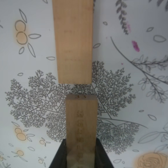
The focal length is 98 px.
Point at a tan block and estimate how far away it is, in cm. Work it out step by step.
Pixel: (81, 117)
Edges: (66, 134), (96, 134)
Span in pixels = 96 - 66 = 30 px
Physical span ~ 2.4 cm
Distance from the camera = focal length * physical span / span in pixels = 98 * 2.4 / 30 = 7.8 cm
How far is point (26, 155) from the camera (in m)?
0.120
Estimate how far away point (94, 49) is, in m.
0.077
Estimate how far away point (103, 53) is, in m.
0.077
